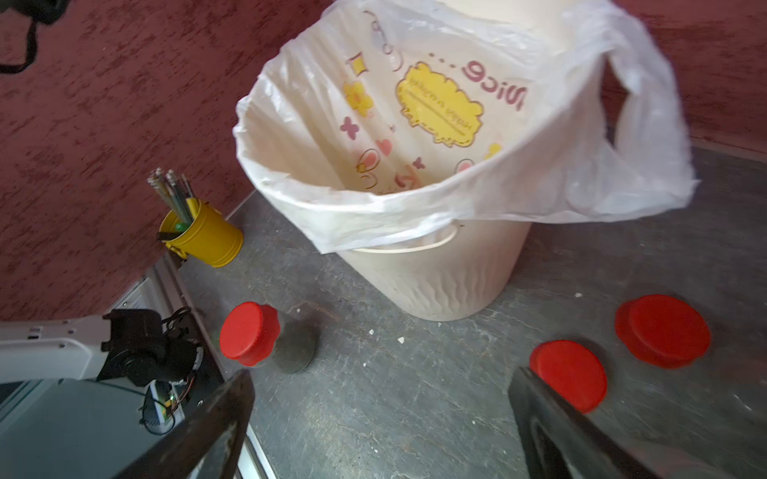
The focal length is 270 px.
Before I go further, how long is the jar seen at [262, 338]?
Approximately 13.4 cm.
